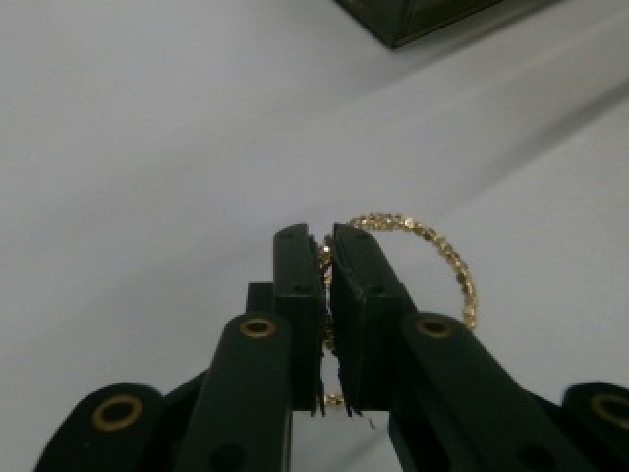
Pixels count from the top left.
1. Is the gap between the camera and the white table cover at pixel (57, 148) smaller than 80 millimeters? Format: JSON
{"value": false}
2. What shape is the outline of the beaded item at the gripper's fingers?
Round
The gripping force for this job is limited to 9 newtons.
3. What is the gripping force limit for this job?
The gripping force limit is 9 newtons.
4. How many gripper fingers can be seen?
Two fingers
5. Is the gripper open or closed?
Nearly closed
